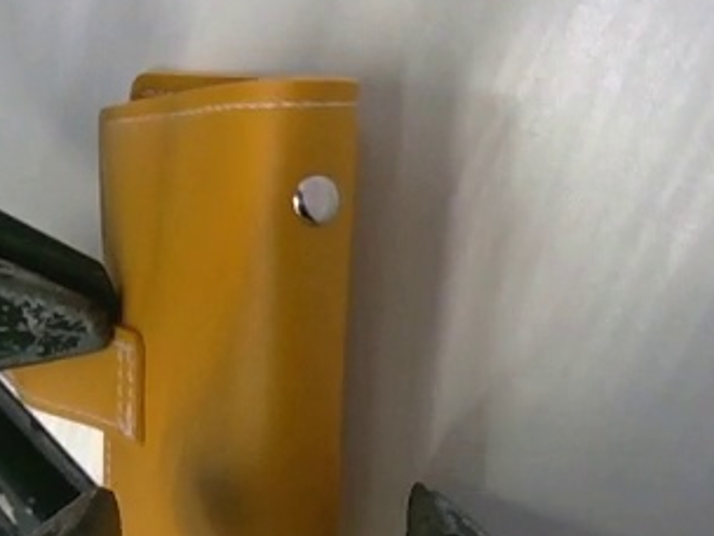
Any idea how far pixel [285, 85] is from pixel [221, 443]?
a: 0.201 m
b: 0.055 m
c: 0.105 m
d: 0.029 m

b: 0.055 m

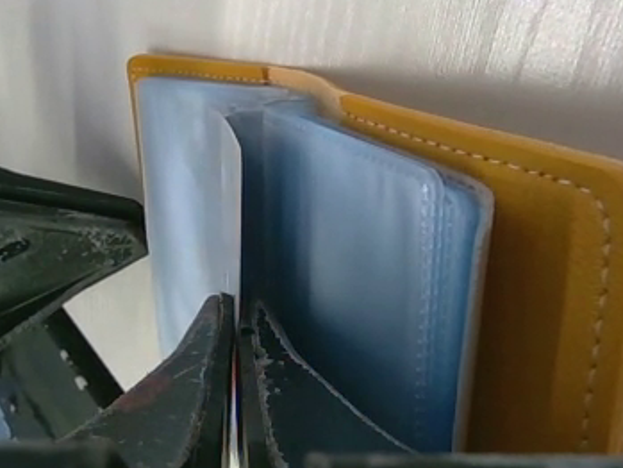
Any idea how far pixel [348, 392] is from pixel [479, 331]?
a: 0.027 m
b: 0.010 m
c: 0.016 m
d: 0.006 m

a: 0.027 m

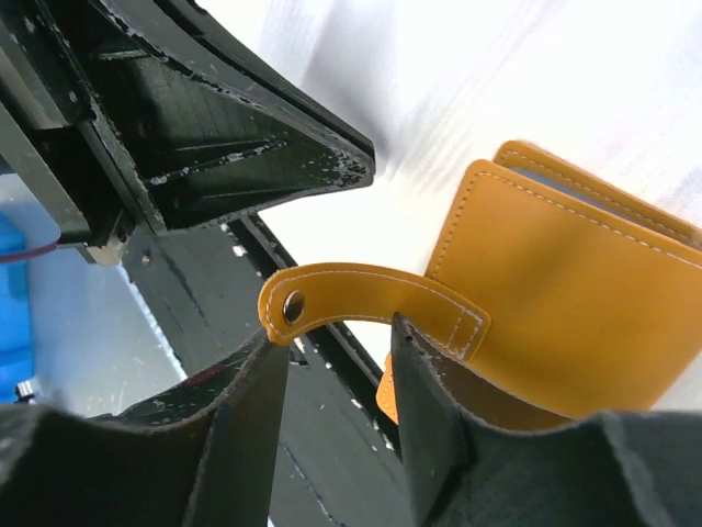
Any idea how far pixel [506, 217] is from pixel [269, 219]?
a: 0.480 m
b: 0.203 m
c: 0.132 m
d: 0.312 m

c: 0.132 m

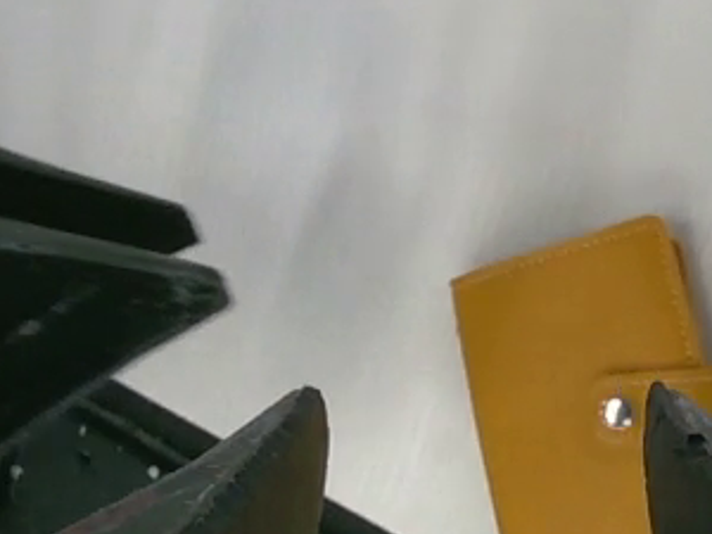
Any idea how far pixel [549, 433] is from pixel [198, 62]?
a: 0.209 m
b: 0.128 m
c: 0.078 m

a: 0.209 m

